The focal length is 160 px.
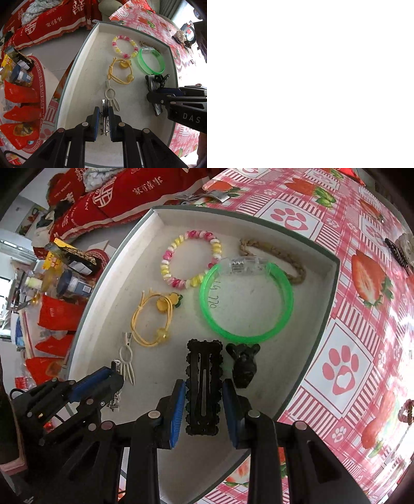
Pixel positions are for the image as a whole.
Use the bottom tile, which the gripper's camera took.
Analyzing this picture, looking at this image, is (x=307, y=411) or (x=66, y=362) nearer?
(x=307, y=411)

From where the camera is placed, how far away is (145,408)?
14.7 centimetres

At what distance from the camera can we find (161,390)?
14.3 cm

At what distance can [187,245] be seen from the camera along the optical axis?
0.479 feet

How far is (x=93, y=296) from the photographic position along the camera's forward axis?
145 mm

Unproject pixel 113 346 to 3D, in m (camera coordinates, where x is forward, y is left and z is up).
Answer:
(0.165, 0.104, -0.002)

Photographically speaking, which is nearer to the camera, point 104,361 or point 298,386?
point 298,386

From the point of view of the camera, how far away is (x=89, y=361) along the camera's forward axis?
0.584 ft

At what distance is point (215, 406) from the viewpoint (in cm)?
12.2

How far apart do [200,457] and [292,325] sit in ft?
0.487

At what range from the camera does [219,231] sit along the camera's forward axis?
5.32 inches

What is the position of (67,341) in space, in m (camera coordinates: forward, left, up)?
(0.306, 0.355, 0.008)

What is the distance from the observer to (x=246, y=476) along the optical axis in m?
0.119

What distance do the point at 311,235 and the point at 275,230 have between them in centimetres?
6.7

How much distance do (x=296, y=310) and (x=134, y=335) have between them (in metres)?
0.151

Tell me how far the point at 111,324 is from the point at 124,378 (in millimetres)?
69

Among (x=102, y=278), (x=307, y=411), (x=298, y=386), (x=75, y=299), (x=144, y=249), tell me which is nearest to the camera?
(x=298, y=386)
